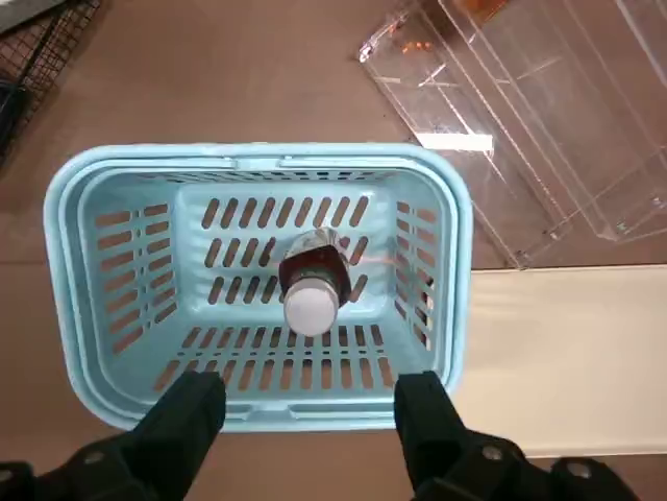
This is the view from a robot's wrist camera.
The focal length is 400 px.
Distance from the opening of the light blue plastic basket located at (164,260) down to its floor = 179 mm
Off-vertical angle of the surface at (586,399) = 90 degrees
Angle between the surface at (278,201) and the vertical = 88 degrees
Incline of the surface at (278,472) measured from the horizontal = 0 degrees
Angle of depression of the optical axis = 79 degrees
